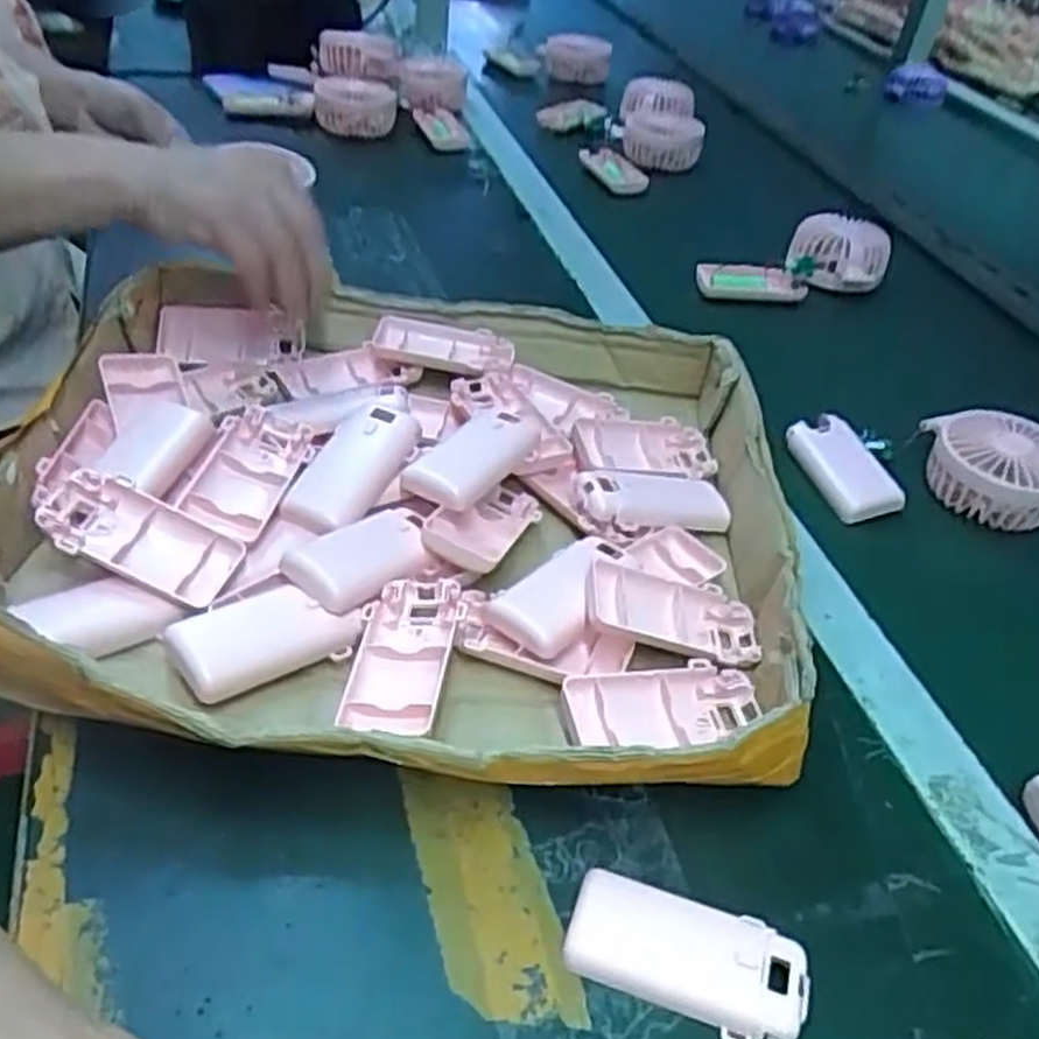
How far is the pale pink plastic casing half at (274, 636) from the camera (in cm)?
43.3
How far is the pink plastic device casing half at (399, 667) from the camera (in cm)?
43.9
